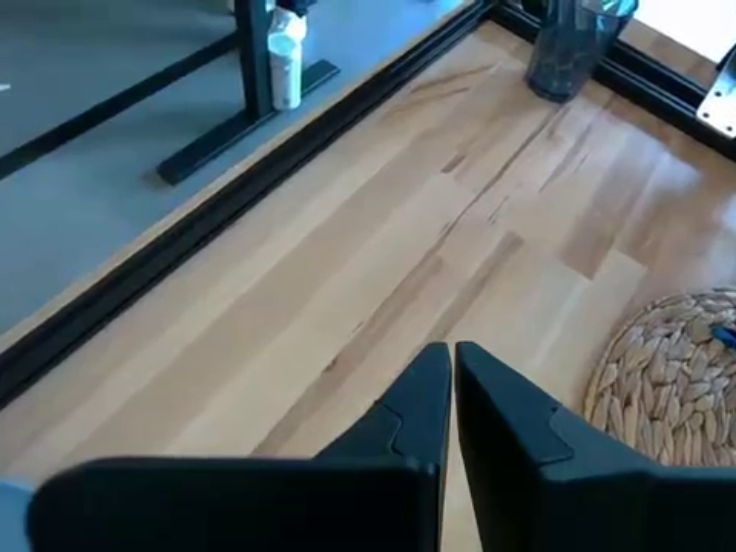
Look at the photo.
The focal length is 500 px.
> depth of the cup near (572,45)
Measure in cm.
50.6
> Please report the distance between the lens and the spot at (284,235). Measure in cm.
42.5
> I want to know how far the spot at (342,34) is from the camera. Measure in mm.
1987
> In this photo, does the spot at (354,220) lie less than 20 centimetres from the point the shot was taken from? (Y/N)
N.
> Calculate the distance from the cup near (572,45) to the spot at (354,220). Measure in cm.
30.5
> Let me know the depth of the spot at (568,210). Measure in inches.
18.7
